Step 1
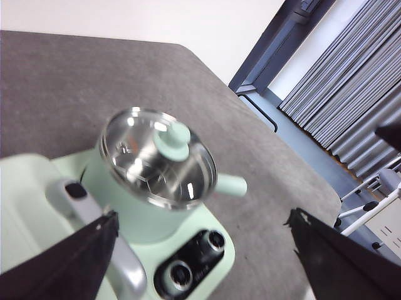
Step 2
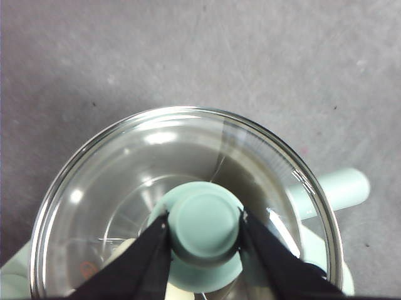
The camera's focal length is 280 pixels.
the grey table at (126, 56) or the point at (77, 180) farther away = grey table at (126, 56)
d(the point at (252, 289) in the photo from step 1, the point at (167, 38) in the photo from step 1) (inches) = 33.4
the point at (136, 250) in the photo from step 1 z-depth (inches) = 13.9
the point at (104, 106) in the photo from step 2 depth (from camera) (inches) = 13.7
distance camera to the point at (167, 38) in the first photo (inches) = 39.6
